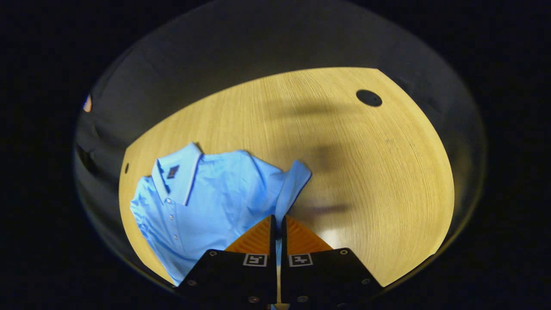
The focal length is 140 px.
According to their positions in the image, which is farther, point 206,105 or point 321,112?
point 206,105

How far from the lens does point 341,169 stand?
0.16 metres

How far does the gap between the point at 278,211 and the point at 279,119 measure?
156 millimetres

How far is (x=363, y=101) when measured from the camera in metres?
0.20

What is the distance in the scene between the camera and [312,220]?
14.5cm

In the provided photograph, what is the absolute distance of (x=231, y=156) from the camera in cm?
20.0

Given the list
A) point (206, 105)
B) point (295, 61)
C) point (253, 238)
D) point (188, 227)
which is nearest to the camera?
point (253, 238)

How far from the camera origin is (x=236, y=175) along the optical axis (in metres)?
0.19

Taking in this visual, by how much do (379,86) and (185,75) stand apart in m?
0.43

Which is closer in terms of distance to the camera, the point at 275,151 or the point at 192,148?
the point at 275,151

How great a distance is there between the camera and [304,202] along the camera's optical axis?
15.7cm

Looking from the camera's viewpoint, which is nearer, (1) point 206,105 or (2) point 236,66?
(2) point 236,66

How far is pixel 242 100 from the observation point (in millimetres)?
257

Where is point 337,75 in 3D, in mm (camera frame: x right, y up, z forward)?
(140, 215, 237)

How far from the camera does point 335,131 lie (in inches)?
7.25

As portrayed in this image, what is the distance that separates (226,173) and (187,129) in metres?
0.18

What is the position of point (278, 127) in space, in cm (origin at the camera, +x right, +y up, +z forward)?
(0.3, 5.5, 20.9)

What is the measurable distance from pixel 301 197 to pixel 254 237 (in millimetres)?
83

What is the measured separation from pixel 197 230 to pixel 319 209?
0.592 feet

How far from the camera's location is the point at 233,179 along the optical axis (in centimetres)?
18.7

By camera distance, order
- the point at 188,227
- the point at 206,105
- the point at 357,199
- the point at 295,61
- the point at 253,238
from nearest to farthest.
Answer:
the point at 253,238 < the point at 357,199 < the point at 188,227 < the point at 295,61 < the point at 206,105

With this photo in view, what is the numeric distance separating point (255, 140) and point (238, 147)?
0.03 meters

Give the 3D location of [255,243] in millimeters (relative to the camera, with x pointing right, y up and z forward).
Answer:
(-16, -74, 86)
